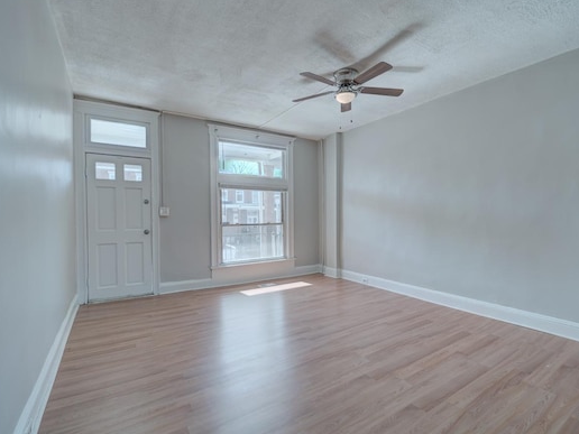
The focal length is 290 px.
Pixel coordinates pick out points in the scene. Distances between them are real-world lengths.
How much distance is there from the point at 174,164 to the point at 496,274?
464cm

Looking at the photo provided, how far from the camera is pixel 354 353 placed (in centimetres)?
250

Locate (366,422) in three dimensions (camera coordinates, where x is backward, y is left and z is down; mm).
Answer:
(-1678, -455, 1199)

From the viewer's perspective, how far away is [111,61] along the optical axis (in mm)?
3053

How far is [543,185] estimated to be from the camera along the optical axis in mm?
2936

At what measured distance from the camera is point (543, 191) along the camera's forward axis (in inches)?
116

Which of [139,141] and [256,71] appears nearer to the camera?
[256,71]

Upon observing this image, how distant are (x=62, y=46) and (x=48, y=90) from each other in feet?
2.89

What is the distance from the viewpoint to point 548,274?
2.90 m

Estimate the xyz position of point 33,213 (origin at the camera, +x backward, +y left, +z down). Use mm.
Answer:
(-1779, 1520, -20)

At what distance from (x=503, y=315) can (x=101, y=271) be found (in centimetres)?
513

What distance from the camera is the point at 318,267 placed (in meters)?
6.04

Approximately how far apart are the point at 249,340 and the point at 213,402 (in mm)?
920

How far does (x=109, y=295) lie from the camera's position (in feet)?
13.7

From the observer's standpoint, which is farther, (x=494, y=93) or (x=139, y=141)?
(x=139, y=141)

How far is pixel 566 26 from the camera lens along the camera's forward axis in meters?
2.40

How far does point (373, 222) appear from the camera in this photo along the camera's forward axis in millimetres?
4903

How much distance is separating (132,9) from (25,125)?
1299mm

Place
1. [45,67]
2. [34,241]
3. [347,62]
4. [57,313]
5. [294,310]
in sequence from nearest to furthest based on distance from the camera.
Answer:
[34,241] → [45,67] → [57,313] → [347,62] → [294,310]

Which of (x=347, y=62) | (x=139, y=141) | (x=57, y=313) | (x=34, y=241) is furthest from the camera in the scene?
(x=139, y=141)

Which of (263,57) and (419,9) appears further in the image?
(263,57)

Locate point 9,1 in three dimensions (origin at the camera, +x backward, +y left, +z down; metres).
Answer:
(-1.41, 1.31, -1.01)

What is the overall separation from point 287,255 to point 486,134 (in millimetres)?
3736
